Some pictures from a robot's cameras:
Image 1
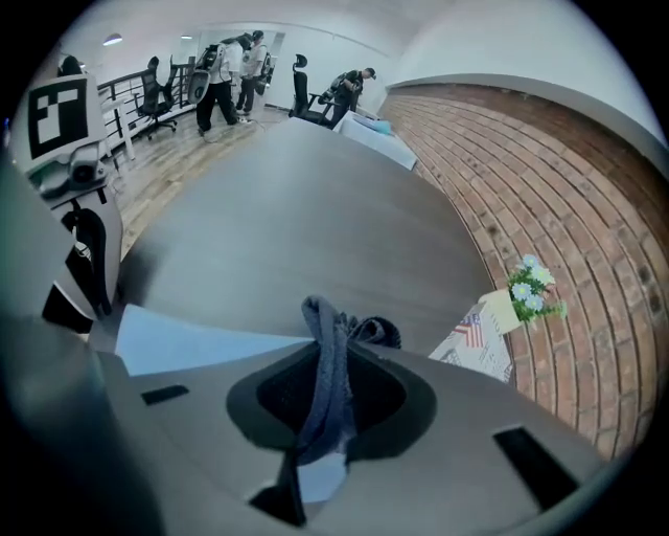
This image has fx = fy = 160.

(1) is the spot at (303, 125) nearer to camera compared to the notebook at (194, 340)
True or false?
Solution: false
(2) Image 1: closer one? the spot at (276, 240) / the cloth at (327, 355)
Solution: the cloth at (327, 355)
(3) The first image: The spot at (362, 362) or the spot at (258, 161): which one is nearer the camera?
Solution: the spot at (362, 362)
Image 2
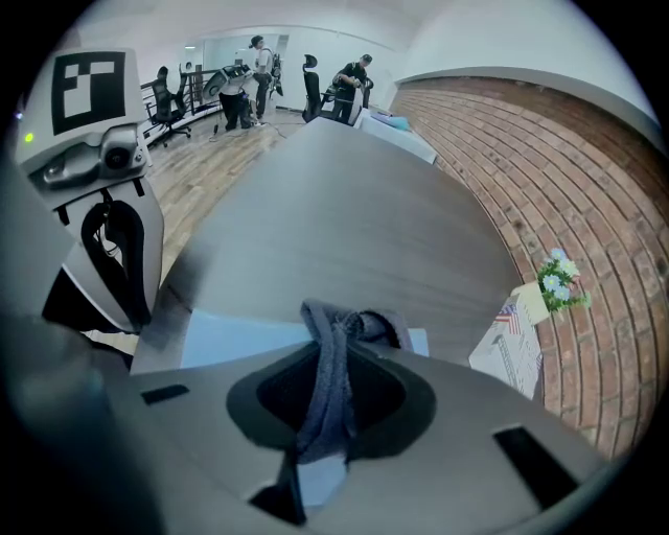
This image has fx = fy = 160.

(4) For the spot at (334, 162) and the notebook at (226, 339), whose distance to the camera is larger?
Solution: the spot at (334, 162)
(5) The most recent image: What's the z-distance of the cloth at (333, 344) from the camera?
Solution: roughly 9.6 cm
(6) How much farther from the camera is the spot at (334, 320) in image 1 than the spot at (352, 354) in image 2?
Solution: 2.2 cm
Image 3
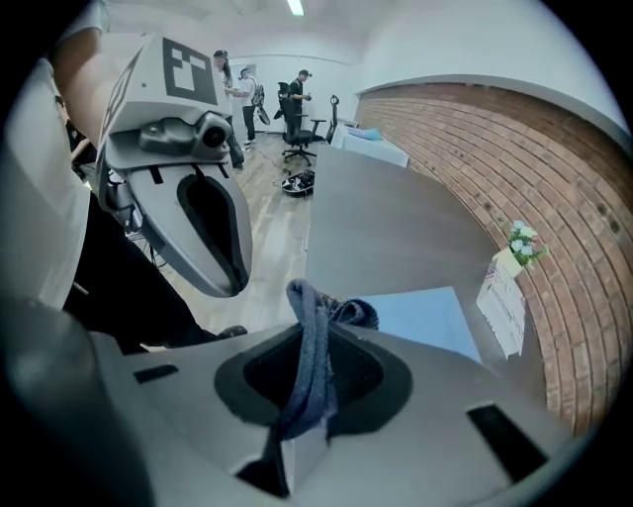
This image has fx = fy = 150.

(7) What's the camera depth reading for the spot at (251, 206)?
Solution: roughly 142.7 cm
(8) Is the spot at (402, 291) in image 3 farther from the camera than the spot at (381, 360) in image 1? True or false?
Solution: true
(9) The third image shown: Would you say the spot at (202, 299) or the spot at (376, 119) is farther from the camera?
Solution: the spot at (376, 119)
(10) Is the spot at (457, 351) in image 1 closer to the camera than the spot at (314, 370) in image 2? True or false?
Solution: false
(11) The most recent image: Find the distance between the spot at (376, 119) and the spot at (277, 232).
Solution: roughly 221.5 cm
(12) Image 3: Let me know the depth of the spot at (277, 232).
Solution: roughly 125.9 cm
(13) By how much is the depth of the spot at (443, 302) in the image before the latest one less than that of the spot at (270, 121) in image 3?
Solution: 286.9 cm
